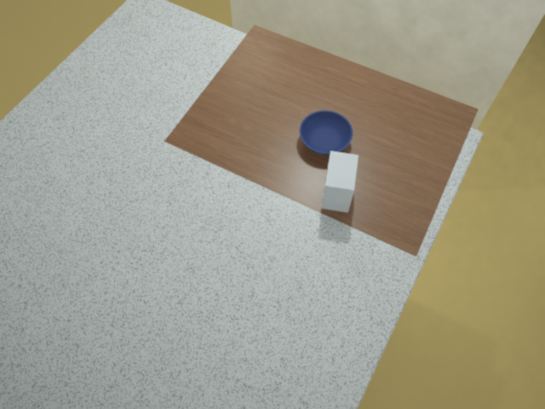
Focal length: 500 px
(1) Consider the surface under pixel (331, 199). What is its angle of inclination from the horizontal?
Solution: 90°
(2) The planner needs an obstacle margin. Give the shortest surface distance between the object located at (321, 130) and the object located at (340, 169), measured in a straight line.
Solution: 0.026 meters
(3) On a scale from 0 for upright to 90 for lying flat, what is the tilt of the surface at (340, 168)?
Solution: 90°
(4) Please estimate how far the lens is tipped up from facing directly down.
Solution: 29°
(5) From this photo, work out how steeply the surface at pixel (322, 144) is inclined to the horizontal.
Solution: 0°
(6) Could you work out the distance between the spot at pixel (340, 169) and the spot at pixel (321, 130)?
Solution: 0.146 meters
